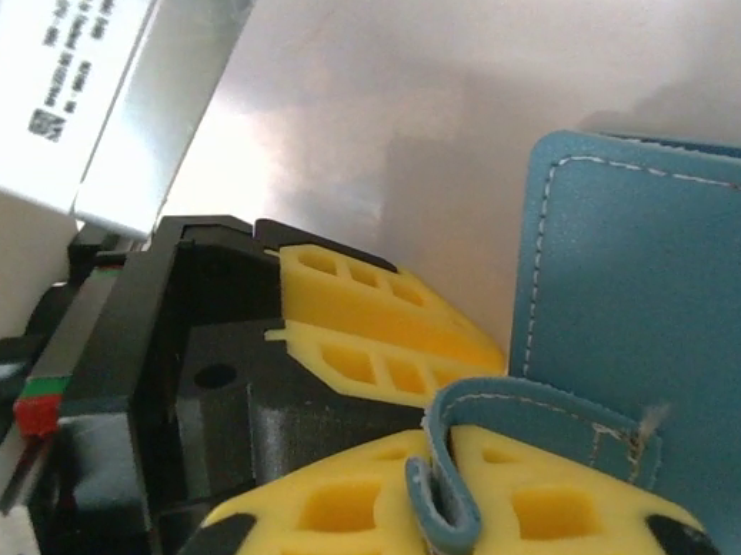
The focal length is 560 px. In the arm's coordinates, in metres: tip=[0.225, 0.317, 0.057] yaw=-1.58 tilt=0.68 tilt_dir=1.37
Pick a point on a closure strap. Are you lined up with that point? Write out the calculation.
Closure strap: pixel (558, 420)
Going straight down, the gripper lands at: (483, 422)
Error right in the image ≈ 0.010 m
Error up in the image ≈ -0.001 m
Image right, in the arm's axes = (cos(yaw), sin(yaw)) = (cos(-1.58), sin(-1.58)) = (-0.009, -1.000)
Image up, in the arm's axes = (-sin(yaw), cos(yaw)) = (1.000, -0.009)
Move = error right * image right + error up * image up = 0.010 * (-0.009, -1.000) + (-0.001) * (1.000, -0.009) = (-0.001, -0.010) m
Goal = tip + move = (0.225, 0.317) + (-0.001, -0.010) = (0.224, 0.307) m
Length of the move = sqrt((-0.001)^2 + (-0.010)^2) = 0.010 m
Lined up (within 0.02 m)? 0.010 < 0.02, so yes
